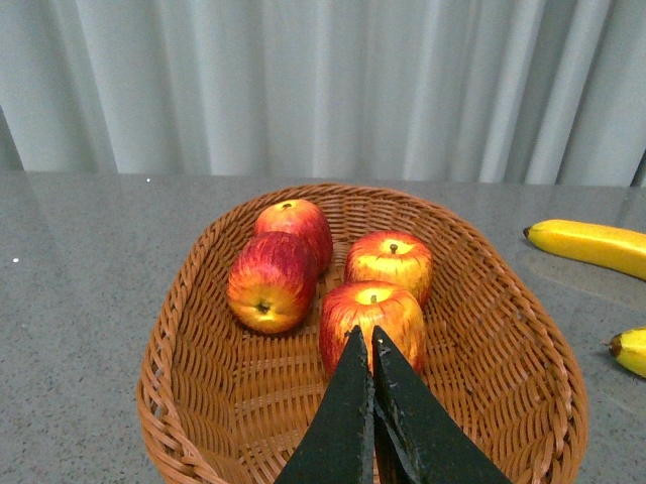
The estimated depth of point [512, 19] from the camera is fifty-three centimetres.
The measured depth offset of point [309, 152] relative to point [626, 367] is thirty-three centimetres.
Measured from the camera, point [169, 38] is fifty-seven centimetres away.
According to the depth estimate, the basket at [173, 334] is twenty-three centimetres from the camera.
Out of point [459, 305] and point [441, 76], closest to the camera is point [459, 305].
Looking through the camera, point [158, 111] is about sixty-one centimetres away.
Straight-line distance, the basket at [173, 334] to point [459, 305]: twenty-one centimetres.
